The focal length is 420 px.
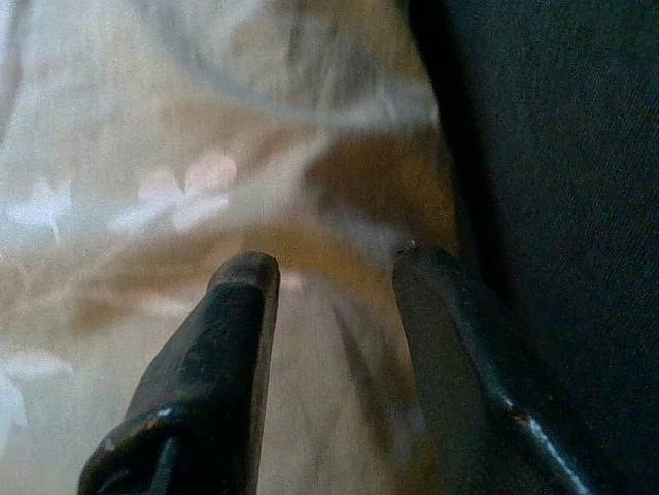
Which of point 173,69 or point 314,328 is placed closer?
point 314,328

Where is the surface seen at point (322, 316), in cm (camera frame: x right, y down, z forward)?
(-0.2, 2.3, 13.2)

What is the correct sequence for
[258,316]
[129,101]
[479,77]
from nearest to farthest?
[258,316] < [129,101] < [479,77]

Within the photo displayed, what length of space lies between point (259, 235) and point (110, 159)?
65 millimetres

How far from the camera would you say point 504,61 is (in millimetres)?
179

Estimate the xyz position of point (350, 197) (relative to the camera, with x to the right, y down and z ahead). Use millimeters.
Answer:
(8, -16, 144)

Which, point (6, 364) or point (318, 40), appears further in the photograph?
point (318, 40)

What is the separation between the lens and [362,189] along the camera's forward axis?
0.148 metres

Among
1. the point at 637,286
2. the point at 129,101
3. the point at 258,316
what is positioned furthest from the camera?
the point at 129,101

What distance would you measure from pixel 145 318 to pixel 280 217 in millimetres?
56

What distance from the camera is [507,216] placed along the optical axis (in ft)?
0.642

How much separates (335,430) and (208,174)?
3.69 inches

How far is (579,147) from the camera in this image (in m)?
0.143

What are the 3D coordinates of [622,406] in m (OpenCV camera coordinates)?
(0.101, 0.056, 0.142)

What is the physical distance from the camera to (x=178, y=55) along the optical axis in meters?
0.159

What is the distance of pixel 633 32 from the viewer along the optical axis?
11.5cm

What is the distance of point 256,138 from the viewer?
0.481ft

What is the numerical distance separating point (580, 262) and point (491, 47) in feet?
0.337

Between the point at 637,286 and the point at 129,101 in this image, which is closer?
the point at 637,286

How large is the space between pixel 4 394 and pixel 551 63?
218 mm

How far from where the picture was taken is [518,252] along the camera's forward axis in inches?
7.59

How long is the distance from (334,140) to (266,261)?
0.064 meters

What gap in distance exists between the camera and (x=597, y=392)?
0.153 meters
